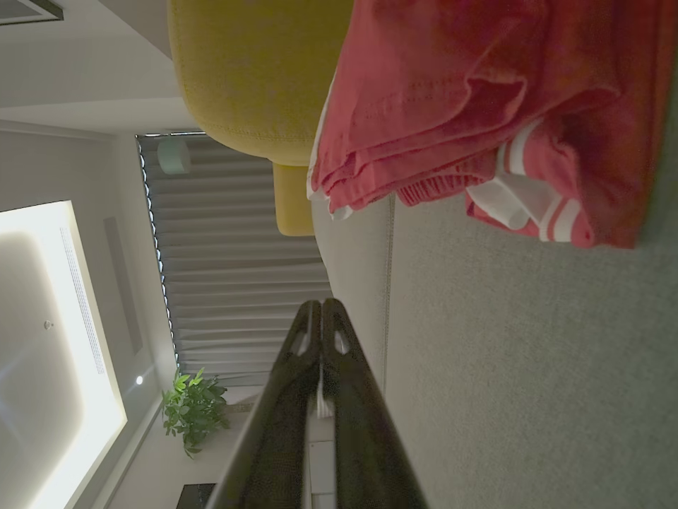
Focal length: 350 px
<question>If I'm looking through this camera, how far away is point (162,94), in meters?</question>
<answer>1.71 meters.</answer>
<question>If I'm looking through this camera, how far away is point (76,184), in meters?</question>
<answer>2.96 meters.</answer>
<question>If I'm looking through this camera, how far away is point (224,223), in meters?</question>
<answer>3.86 meters.</answer>
